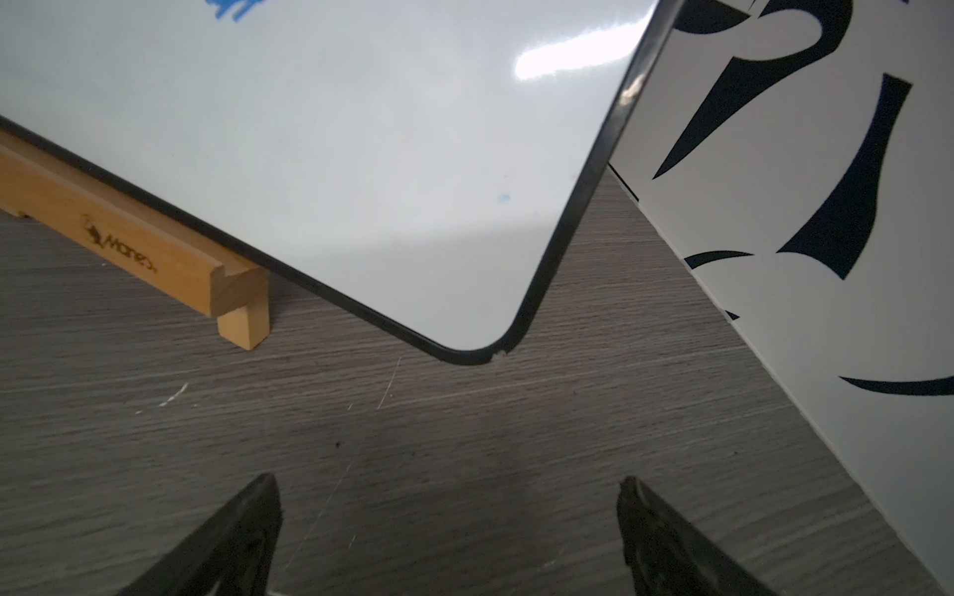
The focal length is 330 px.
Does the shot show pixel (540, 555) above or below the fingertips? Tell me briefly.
In the shot, pixel (540, 555) is below the fingertips.

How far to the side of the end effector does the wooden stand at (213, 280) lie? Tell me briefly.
Maybe 9.6 cm left.

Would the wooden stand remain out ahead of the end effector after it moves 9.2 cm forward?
No.

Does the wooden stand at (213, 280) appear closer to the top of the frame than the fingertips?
Yes.

